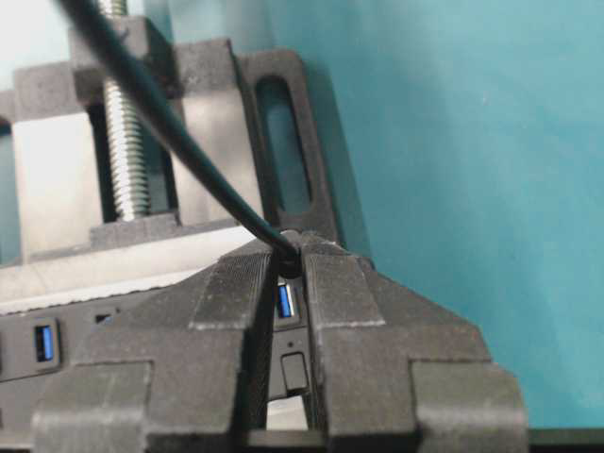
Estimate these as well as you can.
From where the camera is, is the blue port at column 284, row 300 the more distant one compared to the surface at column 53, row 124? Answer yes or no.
No.
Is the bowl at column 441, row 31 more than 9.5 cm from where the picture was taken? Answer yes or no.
I don't see a bowl.
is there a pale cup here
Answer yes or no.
No.
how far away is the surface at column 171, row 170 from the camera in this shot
Roughly 28.5 cm.
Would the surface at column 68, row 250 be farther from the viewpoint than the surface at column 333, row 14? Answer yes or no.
No.
